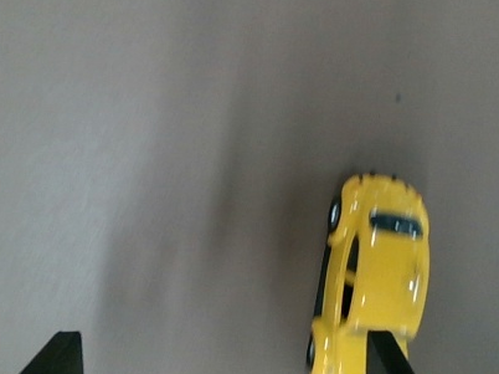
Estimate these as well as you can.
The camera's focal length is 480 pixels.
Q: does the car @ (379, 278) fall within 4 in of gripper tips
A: yes
